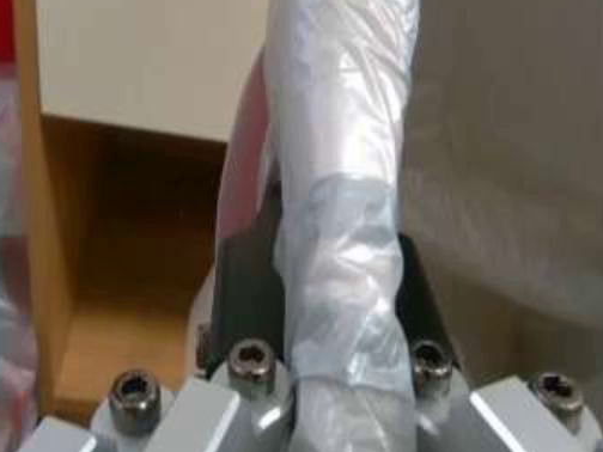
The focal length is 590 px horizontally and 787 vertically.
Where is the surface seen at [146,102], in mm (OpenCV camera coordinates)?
(-96, -57, 352)

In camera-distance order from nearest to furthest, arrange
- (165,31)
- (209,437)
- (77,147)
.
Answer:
(209,437) → (165,31) → (77,147)

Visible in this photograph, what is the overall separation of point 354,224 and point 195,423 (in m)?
0.038

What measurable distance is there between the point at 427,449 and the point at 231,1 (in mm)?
267

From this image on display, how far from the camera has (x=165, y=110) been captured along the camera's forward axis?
35.6cm

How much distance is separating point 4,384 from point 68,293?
0.382ft

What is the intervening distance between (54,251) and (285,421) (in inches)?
14.45

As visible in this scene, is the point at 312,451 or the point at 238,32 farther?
the point at 238,32

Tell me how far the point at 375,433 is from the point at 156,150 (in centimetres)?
64.6

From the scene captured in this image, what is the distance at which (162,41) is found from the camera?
33.5 cm

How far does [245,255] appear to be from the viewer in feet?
0.401

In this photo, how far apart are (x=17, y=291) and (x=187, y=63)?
0.693ft

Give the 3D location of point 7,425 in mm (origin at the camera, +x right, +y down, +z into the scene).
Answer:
(-189, 96, 361)

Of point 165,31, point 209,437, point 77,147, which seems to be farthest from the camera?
point 77,147

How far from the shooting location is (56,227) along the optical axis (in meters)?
0.416

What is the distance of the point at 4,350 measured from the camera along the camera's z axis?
1.287ft

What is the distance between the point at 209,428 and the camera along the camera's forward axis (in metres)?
0.083

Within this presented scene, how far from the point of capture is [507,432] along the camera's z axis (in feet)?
0.274

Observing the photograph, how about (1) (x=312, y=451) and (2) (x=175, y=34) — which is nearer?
(1) (x=312, y=451)

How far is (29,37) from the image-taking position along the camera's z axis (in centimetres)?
32.6

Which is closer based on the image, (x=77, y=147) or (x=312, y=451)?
(x=312, y=451)

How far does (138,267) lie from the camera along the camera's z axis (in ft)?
1.876

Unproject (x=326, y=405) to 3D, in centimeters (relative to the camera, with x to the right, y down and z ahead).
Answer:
(0.4, 2.1, 9.4)
